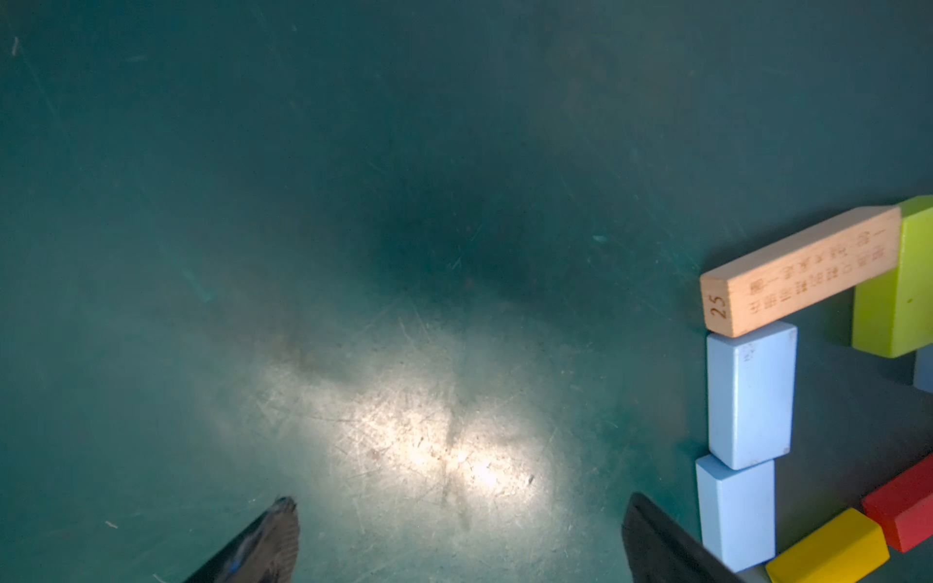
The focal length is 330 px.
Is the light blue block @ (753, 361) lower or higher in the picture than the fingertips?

Higher

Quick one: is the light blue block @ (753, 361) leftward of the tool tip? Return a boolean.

False

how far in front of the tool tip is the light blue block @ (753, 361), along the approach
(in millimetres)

48 millimetres

